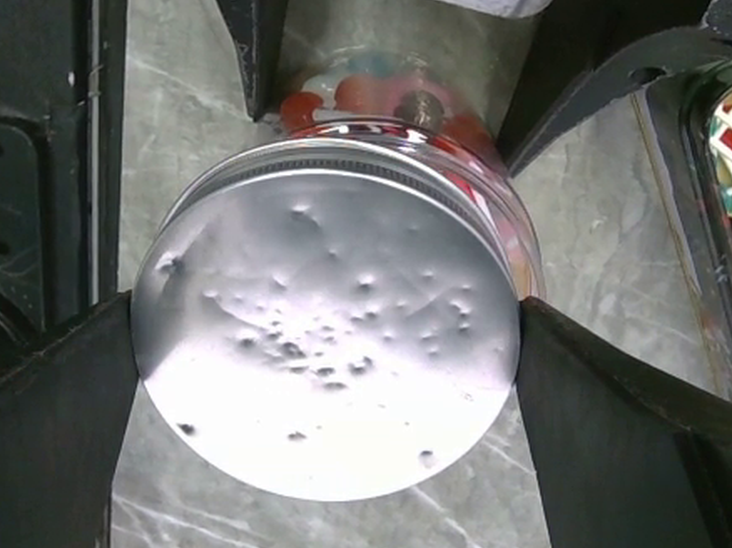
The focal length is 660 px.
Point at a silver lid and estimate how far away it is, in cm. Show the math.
Location: (326, 301)
Edges: (132, 320), (517, 320)
Span in the image = 517 - 132 = 385 px
True span ≈ 7.9 cm
Depth = focal length * true span / span in the image = 660 * 7.9 / 385 = 13.5 cm
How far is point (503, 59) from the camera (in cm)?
21.9
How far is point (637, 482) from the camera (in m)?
0.082
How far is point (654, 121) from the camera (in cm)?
21.0
